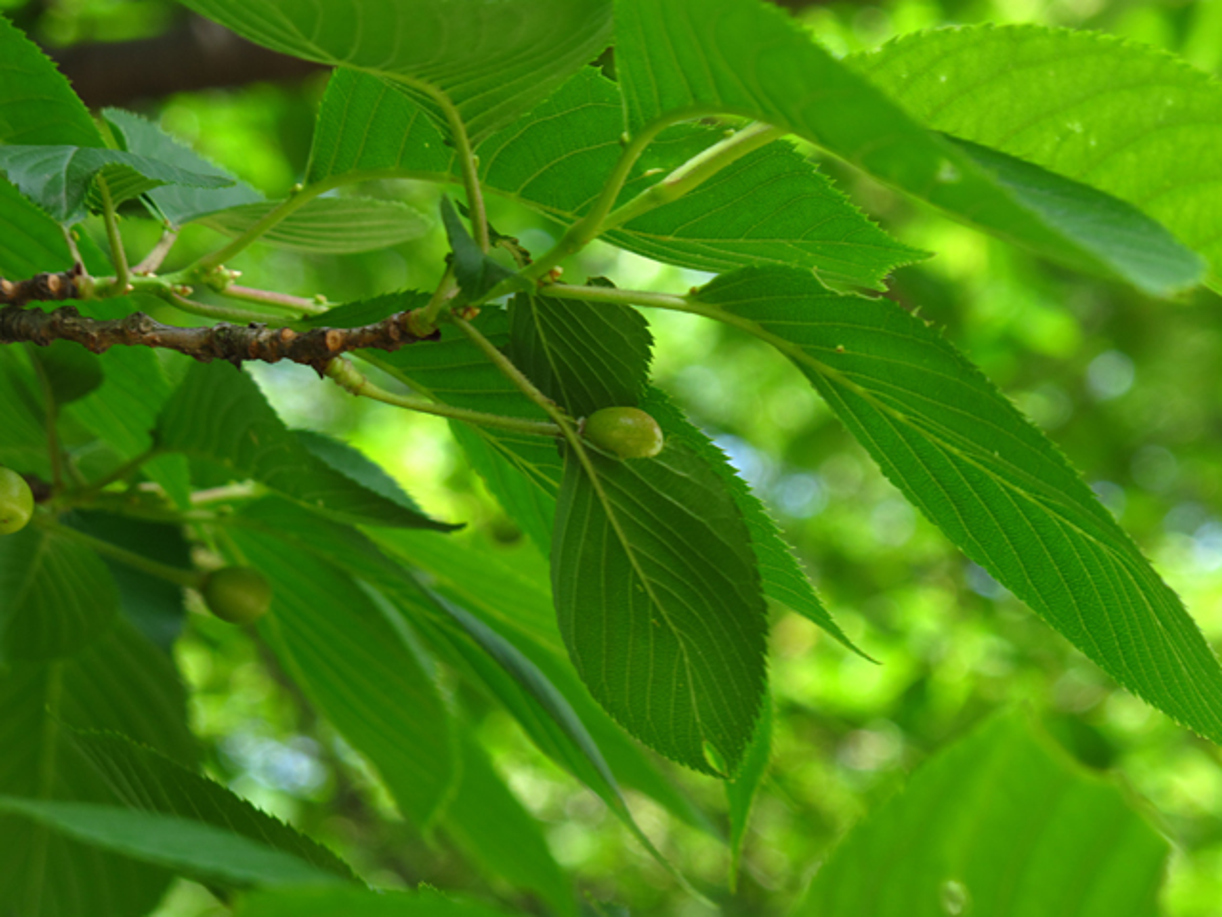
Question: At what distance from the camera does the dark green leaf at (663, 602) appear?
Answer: 0.221 m

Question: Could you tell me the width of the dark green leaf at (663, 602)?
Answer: 0.027 m

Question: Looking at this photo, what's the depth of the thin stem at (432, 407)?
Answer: 0.220 m

